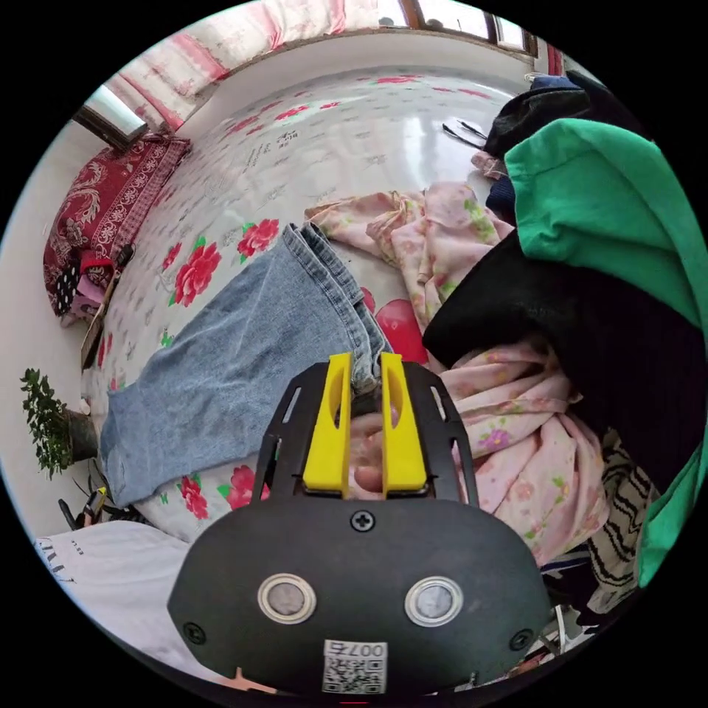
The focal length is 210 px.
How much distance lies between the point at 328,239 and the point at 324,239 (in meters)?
0.034

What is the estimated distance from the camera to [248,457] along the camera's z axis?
1.103 ft

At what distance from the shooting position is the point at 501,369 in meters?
0.173

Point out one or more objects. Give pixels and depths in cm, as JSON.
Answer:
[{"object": "pink flowered garment", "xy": [442, 240], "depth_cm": 23.5}]

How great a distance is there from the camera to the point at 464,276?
0.234 metres

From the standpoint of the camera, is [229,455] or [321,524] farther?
[229,455]

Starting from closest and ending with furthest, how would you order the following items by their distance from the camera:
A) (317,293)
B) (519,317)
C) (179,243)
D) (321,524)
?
(321,524)
(519,317)
(317,293)
(179,243)

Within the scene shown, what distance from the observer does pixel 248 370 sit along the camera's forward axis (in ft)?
1.133

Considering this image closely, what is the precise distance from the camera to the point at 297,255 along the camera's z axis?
1.006 ft

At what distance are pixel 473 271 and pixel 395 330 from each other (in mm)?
136

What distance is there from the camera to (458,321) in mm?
212

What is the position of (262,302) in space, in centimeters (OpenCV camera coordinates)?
(-15.5, -10.3, 33.9)

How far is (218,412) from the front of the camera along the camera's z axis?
1.156 feet

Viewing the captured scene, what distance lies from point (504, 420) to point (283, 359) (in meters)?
0.309

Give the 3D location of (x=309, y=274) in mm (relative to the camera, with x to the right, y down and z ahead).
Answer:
(-67, -138, 311)

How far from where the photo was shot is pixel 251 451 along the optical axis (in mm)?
328

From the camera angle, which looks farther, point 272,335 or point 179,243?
point 179,243

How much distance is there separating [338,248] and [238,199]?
468mm
